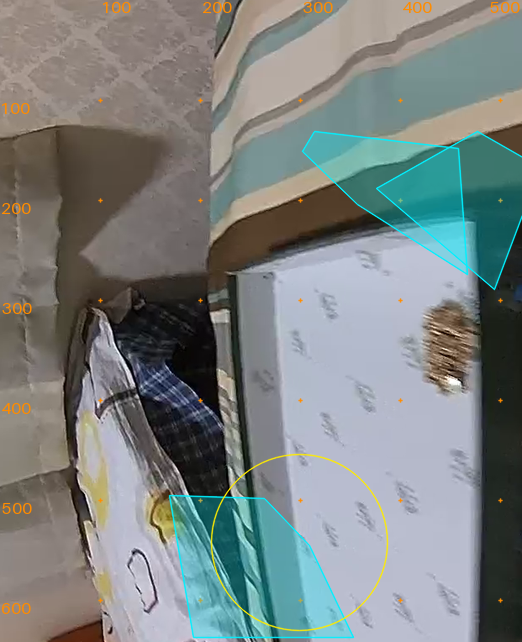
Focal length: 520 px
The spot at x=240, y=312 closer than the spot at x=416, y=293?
no
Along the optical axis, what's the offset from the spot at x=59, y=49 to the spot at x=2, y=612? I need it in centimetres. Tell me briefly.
About 123 centimetres.
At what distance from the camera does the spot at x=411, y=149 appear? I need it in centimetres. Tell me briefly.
Maybe 23 centimetres.
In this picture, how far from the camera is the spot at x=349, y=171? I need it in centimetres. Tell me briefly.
Approximately 28 centimetres.
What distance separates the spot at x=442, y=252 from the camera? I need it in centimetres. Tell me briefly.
The spot at x=442, y=252 sits about 22 centimetres away.
